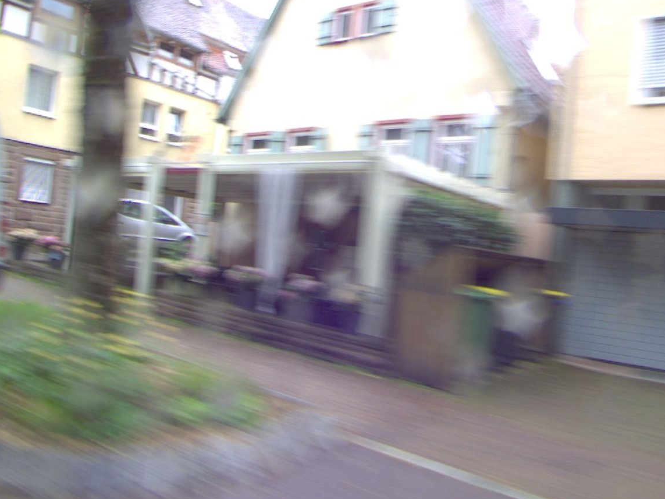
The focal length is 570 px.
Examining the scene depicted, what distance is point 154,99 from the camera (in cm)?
2030

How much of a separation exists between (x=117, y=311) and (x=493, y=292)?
4.63 metres

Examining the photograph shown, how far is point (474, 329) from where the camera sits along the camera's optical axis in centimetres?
666

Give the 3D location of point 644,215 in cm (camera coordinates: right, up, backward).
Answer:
(454, 48, -810)

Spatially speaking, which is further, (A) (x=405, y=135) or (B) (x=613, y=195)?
(A) (x=405, y=135)

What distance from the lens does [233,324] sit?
7759 mm

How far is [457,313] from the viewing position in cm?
605

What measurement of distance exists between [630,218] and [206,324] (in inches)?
248

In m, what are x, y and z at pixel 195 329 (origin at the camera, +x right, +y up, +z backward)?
(-1.89, -1.07, -8.10)

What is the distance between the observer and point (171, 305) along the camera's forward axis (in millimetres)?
8505

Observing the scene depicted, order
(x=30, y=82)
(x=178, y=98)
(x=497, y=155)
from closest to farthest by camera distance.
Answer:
1. (x=497, y=155)
2. (x=30, y=82)
3. (x=178, y=98)

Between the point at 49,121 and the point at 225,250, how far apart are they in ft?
24.3

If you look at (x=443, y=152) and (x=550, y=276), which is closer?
(x=550, y=276)

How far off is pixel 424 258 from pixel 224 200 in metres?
8.65

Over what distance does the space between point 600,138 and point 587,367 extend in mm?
3724

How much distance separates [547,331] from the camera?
842 centimetres

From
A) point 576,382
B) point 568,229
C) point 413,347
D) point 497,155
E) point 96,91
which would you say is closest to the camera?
point 96,91

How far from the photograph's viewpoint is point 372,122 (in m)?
12.5

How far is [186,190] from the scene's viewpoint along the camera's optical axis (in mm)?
13132

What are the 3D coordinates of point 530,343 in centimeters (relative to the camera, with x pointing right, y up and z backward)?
(301, -138, -856)

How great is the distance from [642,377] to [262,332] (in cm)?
561

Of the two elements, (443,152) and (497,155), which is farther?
(443,152)

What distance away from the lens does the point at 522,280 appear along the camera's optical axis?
8.69m
